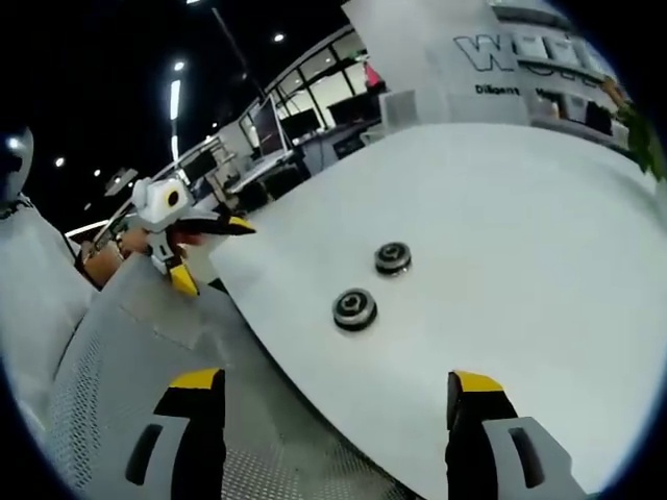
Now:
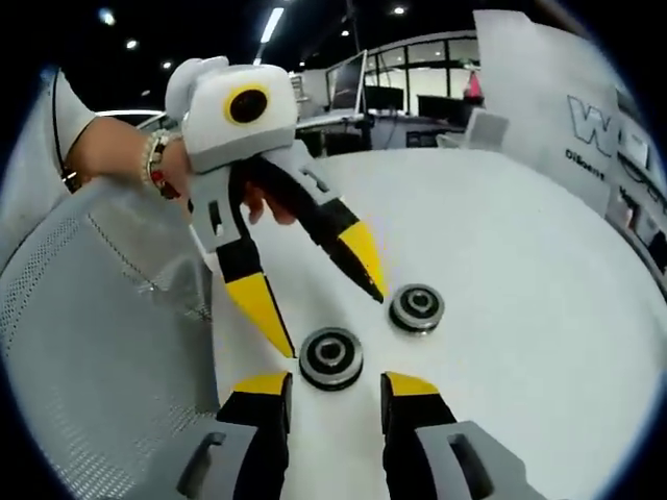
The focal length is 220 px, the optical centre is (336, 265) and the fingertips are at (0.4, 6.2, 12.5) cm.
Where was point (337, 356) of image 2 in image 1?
[356, 304]
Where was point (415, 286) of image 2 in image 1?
[384, 246]
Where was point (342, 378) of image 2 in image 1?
[365, 312]
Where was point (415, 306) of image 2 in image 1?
[389, 255]
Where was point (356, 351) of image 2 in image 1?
[367, 296]
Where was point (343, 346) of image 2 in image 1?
[358, 296]
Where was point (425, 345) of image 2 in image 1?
[409, 276]
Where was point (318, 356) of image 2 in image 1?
[345, 308]
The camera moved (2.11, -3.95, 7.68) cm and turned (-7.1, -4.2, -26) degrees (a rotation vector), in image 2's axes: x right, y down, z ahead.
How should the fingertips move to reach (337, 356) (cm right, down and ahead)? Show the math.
Same point in image 1: (356, 304)
Lens distortion: too large to triangulate
Estimated depth ≈ 13.3 cm
Right of the camera ≈ 0.0 cm
Down from the camera ≈ 5.9 cm
From the fingertips = (right, down, depth) − fingertips = (0.0, 5.9, 13.3) − (0.4, 6.2, 12.5) = (-0.4, -0.3, 0.8) cm
Between the fingers? maybe
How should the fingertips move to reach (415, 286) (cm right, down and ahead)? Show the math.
Same point in image 1: (384, 246)
Lens distortion: small
With the camera's turn undone = (384, 246) rotated by (7.1, 4.2, 26) degrees = (411, 246)
Disparity in y = 246 − 286 = -40 px
Pixels from centre = 246 − 265 = -19 px
Depth = (focal length × move down − pixels from centre × move ahead) / disparity = (220 × (-3.95) − (-19) × 7.68) / (-40) = (-869 − (-145.92)) / (-40) = -723.08 / (-40) = 18.1 cm
Right of the camera ≈ 6.8 cm
Down from the camera ≈ 1.9 cm
From the fingertips = (right, down, depth) − fingertips = (6.8, 1.9, 18.1) − (0.4, 6.2, 12.5) = (6.4, -4.3, 5.6) cm
Between the fingers? no
